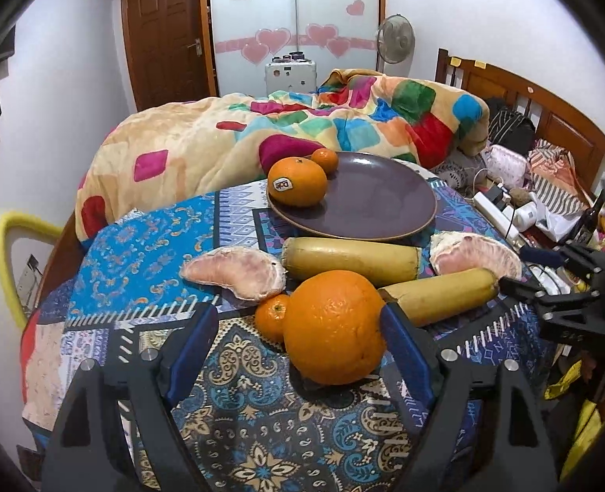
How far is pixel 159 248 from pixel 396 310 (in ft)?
0.796

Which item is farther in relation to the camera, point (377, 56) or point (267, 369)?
point (377, 56)

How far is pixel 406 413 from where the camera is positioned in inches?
4.49

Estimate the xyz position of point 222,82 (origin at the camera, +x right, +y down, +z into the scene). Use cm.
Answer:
(-65.3, -133.0, 155.9)

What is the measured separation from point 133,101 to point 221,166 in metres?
2.515

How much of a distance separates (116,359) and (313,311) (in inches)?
6.92

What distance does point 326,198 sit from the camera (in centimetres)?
27.5

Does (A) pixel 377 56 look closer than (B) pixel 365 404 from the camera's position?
No

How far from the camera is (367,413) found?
11.9 centimetres

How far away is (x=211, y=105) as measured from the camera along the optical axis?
761mm

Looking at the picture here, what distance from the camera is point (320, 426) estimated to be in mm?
115

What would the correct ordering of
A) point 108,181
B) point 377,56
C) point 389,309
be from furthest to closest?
point 377,56 → point 108,181 → point 389,309

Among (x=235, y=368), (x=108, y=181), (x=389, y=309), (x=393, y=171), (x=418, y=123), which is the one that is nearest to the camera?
(x=389, y=309)

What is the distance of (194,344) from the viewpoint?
0.251 ft

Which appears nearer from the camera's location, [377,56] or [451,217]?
[451,217]

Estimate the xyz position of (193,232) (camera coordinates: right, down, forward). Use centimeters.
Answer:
(-12.2, -1.5, 25.2)

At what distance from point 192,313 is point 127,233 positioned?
172 mm

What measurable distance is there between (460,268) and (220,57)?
2.095 meters

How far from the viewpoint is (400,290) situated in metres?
0.145

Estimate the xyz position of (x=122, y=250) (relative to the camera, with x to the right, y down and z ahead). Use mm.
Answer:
(-220, 6, 235)

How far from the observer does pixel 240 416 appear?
0.398ft

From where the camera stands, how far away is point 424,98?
0.546m

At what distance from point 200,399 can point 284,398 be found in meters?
0.057
